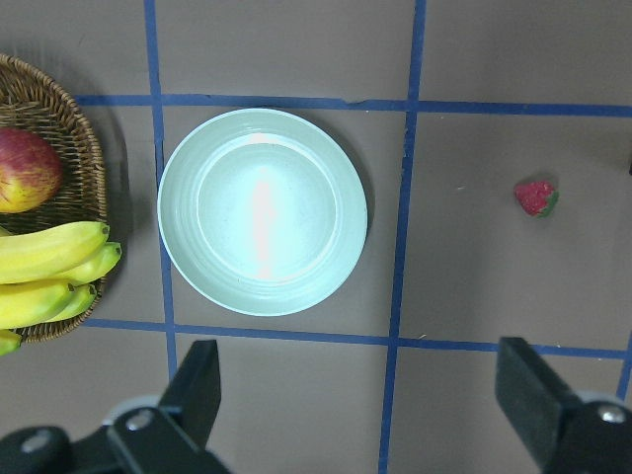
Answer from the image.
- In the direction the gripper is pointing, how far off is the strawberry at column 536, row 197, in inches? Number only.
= 10.3
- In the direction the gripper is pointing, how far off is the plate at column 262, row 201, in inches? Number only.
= 11.5
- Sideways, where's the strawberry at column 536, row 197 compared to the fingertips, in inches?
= 6.7 to the right
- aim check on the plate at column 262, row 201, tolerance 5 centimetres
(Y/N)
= N.
